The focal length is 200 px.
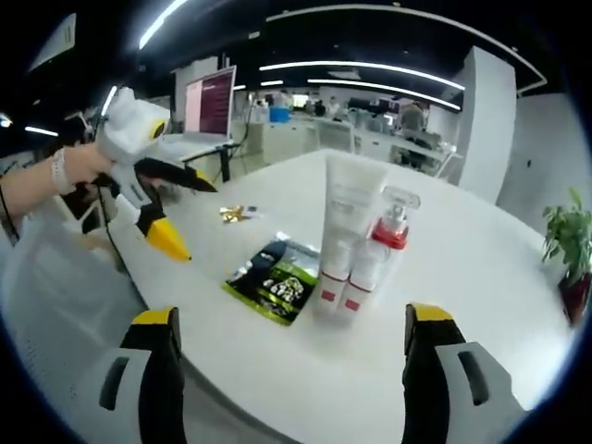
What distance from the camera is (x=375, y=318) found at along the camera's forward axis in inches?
8.92

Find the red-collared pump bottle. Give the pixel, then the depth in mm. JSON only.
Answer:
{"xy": [377, 250], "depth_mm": 164}

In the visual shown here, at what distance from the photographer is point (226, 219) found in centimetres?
42.3

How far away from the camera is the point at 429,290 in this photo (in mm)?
258

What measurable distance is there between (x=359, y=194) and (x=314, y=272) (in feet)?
0.535

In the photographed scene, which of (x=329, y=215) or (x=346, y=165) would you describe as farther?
(x=329, y=215)

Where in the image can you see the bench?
[481,305]

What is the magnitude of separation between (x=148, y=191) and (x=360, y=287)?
23.9cm

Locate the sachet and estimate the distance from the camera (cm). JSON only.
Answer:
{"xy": [276, 278], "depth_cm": 28.3}

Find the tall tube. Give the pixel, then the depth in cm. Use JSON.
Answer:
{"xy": [351, 227], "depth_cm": 19.0}

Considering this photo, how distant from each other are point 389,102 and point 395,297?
4.965 meters

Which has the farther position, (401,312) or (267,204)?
(267,204)

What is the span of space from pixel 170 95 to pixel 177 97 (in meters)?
0.390

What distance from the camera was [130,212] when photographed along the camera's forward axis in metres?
0.146

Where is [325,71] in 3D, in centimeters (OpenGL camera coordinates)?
(78.8, 371.8, -371.9)

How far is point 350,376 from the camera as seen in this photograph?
0.526ft

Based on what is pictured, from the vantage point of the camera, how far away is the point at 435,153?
208.6 centimetres

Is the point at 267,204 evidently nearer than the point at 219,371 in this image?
No

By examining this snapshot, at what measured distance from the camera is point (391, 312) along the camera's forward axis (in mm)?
232

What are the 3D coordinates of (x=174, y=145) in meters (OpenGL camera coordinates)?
(-0.417, 0.272, -0.560)

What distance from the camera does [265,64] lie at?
3.587 m
